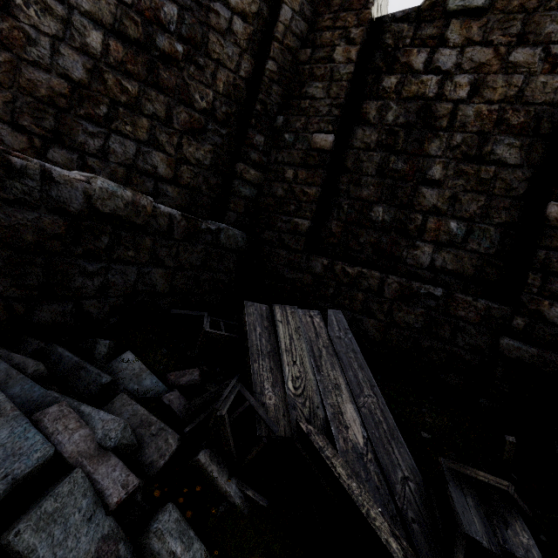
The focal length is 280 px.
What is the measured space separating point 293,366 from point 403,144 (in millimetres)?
4439

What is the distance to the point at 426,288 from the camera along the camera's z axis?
4613 mm

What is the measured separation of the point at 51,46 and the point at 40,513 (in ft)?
19.0

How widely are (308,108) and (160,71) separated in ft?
8.91

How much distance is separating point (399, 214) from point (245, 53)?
429cm

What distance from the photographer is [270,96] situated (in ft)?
18.2

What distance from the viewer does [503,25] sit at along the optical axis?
452 centimetres

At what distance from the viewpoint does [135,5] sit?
176 inches

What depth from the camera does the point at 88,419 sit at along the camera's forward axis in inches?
72.4

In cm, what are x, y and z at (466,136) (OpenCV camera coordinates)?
(312, -238, 466)

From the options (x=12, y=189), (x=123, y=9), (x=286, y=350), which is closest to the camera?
(x=12, y=189)

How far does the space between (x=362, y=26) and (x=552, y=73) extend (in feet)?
10.4

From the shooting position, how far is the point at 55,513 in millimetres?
1330

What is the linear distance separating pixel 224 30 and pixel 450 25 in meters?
3.99

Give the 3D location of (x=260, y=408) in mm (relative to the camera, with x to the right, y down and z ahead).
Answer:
(-171, 1184, 2551)

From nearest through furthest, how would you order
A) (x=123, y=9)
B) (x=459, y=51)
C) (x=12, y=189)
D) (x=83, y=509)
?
(x=83, y=509), (x=12, y=189), (x=123, y=9), (x=459, y=51)

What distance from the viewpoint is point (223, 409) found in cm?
217

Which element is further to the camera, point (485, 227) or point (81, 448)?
point (485, 227)

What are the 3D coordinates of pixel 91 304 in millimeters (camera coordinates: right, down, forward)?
(-2095, 288, 3125)

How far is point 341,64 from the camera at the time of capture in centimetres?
527

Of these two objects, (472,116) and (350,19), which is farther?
(350,19)

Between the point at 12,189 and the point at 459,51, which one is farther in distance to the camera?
the point at 459,51

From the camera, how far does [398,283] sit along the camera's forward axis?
478 centimetres
